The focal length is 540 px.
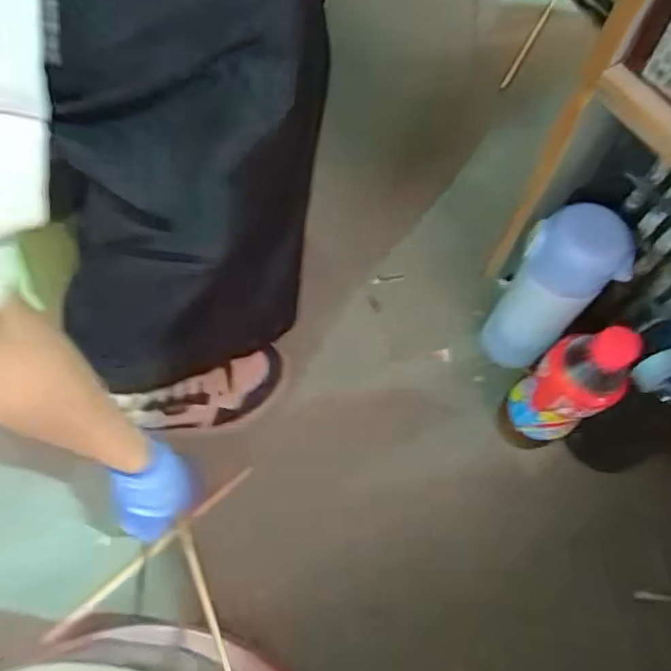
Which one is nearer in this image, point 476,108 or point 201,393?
point 201,393

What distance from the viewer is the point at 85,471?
0.583m

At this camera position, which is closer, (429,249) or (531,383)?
(531,383)

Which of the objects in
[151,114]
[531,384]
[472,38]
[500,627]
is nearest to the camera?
[151,114]

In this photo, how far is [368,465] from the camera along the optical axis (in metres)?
0.641

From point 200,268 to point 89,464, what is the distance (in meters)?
0.326

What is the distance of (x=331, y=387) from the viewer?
667 mm

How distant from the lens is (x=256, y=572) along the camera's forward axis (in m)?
0.601

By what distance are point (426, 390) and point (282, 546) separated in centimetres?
24.2

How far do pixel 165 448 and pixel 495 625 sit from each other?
0.373m

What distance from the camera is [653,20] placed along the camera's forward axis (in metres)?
0.353

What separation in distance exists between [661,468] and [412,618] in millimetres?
312

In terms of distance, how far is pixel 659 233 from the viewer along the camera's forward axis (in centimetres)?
47.8

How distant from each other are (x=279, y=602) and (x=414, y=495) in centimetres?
18.8

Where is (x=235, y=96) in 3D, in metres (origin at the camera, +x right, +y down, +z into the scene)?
(-0.059, -0.141, 0.322)

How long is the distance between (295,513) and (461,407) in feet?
0.745

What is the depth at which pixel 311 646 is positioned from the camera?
0.572 metres

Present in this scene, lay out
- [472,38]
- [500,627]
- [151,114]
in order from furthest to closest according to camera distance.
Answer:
[472,38], [500,627], [151,114]

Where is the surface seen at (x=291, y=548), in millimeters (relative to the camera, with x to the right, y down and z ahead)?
(-50, 241, 617)

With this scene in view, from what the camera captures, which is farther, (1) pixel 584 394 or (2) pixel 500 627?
(2) pixel 500 627

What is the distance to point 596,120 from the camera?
46.2 cm

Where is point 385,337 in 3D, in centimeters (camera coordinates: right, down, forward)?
(6.1, 0.2, 66.7)

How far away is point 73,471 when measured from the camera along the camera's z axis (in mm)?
580
